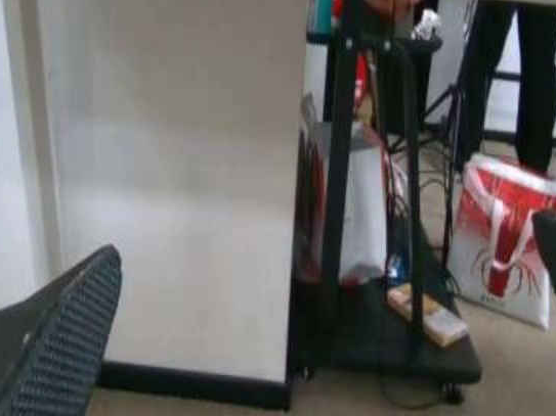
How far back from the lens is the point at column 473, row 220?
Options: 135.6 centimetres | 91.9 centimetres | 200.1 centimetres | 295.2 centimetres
135.6 centimetres
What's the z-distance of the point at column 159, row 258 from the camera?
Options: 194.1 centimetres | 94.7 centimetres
94.7 centimetres
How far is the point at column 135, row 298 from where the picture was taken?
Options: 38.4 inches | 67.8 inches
38.4 inches
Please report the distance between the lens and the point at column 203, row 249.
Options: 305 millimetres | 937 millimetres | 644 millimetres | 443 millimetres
937 millimetres
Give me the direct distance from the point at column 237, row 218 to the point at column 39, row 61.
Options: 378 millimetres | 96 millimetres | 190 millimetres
378 millimetres
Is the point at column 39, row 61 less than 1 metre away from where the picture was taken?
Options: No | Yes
Yes
